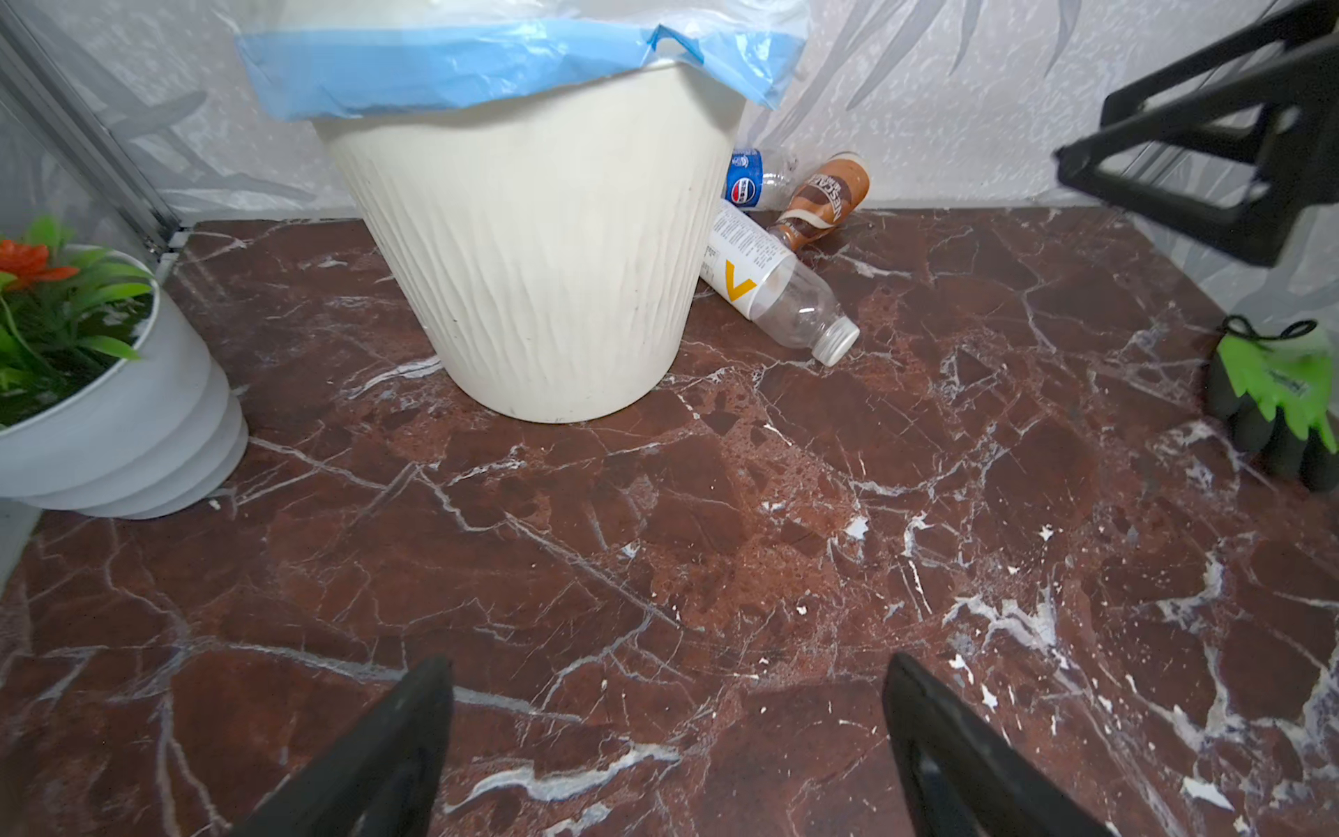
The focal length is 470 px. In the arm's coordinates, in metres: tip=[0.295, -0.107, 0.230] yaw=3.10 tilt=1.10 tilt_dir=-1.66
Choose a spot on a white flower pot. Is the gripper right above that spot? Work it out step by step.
White flower pot: pixel (137, 446)
Where the gripper would land: (627, 751)
Offset right in the picture ~ -0.274 m
Offset up in the picture ~ 0.126 m
Picture right, in the arm's axes = (cos(yaw), sin(yaw)) = (cos(3.10), sin(3.10)) = (-0.999, 0.042)
Picture up, in the arm's axes = (-sin(yaw), cos(yaw)) = (-0.042, -0.999)
Move = offset right * picture right + offset up * picture up = -0.274 * (-0.999, 0.042) + 0.126 * (-0.042, -0.999) = (0.268, -0.137) m
Target = tip + move = (0.295, -0.107) + (0.268, -0.137) = (0.563, -0.244) m
Distance to move = sqrt(0.268**2 + (-0.137)**2) = 0.301 m
Lined up (within 0.02 m)? 0.301 >= 0.02, so no
